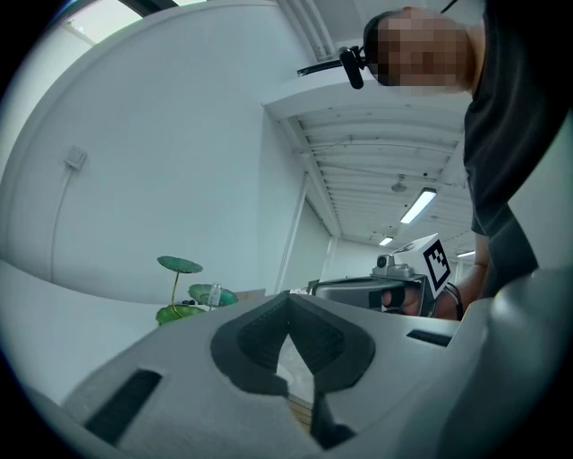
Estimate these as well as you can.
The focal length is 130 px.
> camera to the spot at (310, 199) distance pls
Roughly 269.1 cm from the viewpoint.
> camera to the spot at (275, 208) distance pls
Roughly 145.3 cm from the viewpoint.
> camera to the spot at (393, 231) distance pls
Roughly 358.8 cm from the viewpoint.
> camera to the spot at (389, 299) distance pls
Roughly 12.9 cm from the viewpoint.
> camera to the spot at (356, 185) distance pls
Roughly 222.8 cm from the viewpoint.
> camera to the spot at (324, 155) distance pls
Roughly 181.1 cm from the viewpoint.
